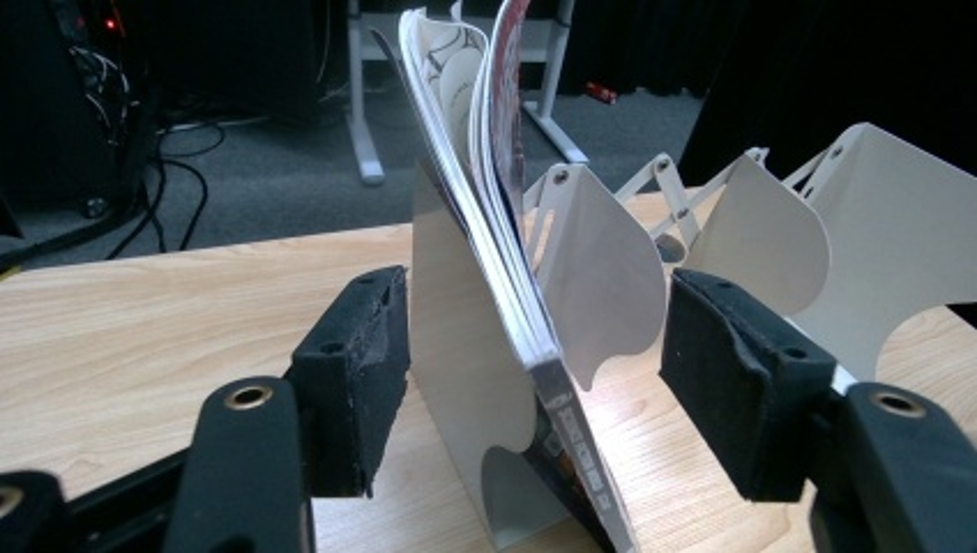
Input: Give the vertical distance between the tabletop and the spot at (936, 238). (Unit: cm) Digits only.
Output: 12.8
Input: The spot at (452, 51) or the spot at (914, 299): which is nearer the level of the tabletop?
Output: spot at (914, 299)
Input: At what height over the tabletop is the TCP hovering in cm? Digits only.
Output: 22.2
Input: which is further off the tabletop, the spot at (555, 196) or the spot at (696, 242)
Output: spot at (555, 196)
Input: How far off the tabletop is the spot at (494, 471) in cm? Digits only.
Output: 0.0
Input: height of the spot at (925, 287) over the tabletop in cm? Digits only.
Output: 9.5
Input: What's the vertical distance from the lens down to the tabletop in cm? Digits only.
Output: 30.5
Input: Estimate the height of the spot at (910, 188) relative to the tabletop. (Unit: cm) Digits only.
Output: 14.6
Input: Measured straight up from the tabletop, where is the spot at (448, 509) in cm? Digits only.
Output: 0.0
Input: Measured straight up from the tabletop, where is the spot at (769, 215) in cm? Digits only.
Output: 12.9
